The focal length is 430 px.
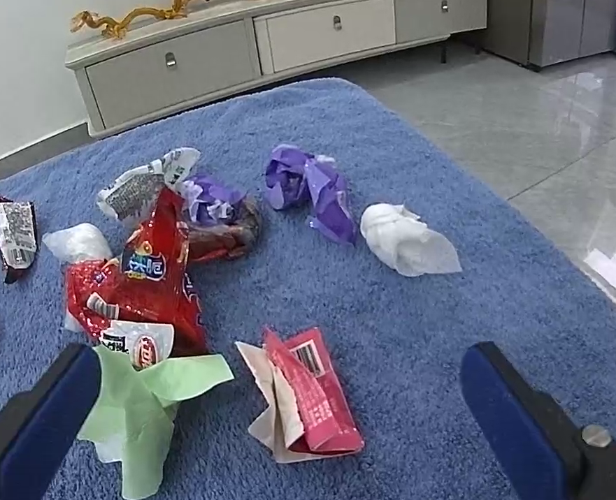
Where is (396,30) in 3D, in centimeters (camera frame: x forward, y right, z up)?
(154.6, 36.9, 88.0)

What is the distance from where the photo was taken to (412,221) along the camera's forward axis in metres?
0.238

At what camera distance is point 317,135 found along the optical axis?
379 mm

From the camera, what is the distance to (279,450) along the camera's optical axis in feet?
0.577

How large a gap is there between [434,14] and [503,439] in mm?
1890

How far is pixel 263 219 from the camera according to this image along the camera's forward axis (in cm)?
29.9

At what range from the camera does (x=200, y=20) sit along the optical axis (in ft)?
3.898

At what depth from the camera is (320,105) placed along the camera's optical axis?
1.393ft

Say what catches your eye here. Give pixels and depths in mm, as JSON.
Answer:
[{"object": "pink wrapper", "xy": [312, 394], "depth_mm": 182}, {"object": "green paper", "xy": [140, 413], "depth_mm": 171}, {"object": "big red snack bag", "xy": [147, 278], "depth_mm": 219}, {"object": "white tissue", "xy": [403, 237], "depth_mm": 238}]

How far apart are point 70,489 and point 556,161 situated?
1.367 m

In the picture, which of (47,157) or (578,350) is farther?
(47,157)

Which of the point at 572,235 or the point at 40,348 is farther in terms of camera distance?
the point at 572,235

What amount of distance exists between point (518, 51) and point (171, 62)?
1537 mm

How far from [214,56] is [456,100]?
896 mm

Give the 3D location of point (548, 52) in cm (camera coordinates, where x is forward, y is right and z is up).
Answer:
(158.1, 111.6, 87.0)

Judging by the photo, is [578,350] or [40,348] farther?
[40,348]

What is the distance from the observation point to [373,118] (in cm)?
39.6

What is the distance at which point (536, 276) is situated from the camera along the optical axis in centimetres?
23.6
